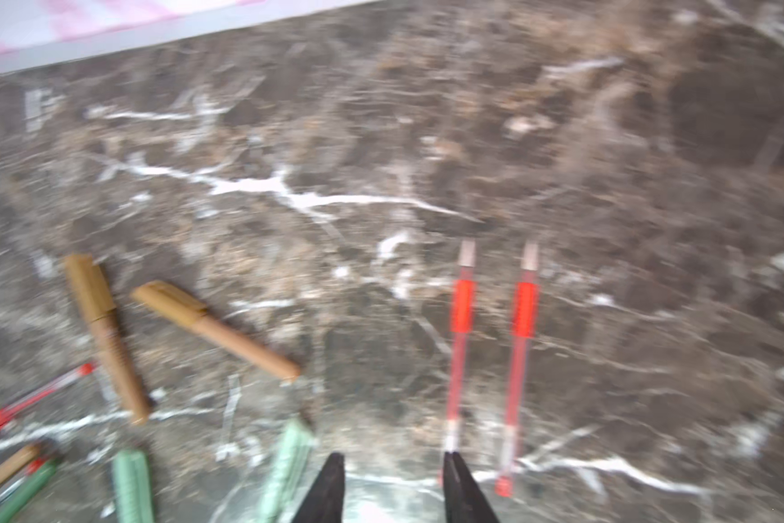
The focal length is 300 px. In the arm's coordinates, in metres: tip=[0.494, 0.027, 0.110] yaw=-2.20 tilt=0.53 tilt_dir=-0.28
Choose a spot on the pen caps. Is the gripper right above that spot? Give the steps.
Pen caps: pixel (89, 285)
Going straight down, the gripper lands at: (419, 360)
Error right in the image ≈ -0.254 m
Error up in the image ≈ 0.044 m
Image right, in the arm's axes = (cos(yaw), sin(yaw)) = (cos(-2.20), sin(-2.20)) = (-0.589, -0.808)
Image up, in the arm's axes = (-sin(yaw), cos(yaw)) = (0.808, -0.589)
Move = error right × image right + error up × image up = -0.254 × (-0.589, -0.808) + 0.044 × (0.808, -0.589) = (0.185, 0.179) m
New position = tip + move = (0.494, 0.027) + (0.185, 0.179) = (0.679, 0.206) m
Distance to move = √(0.185² + 0.179²) = 0.257 m
Lined up (within 0.02 m)? 0.257 ≥ 0.02, so no
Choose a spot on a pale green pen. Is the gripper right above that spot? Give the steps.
Pale green pen: pixel (289, 461)
Going straight down, the gripper lands at: (419, 360)
Error right in the image ≈ -0.082 m
Error up in the image ≈ -0.059 m
Image right, in the arm's axes = (cos(yaw), sin(yaw)) = (cos(-2.20), sin(-2.20)) = (-0.589, -0.808)
Image up, in the arm's axes = (-sin(yaw), cos(yaw)) = (0.808, -0.589)
Move = error right × image right + error up × image up = -0.082 × (-0.589, -0.808) + (-0.059) × (0.808, -0.589) = (0.001, 0.101) m
New position = tip + move = (0.494, 0.027) + (0.001, 0.101) = (0.495, 0.128) m
Distance to move = √(0.001² + 0.101²) = 0.101 m
Lined up (within 0.02 m)? 0.101 ≥ 0.02, so no
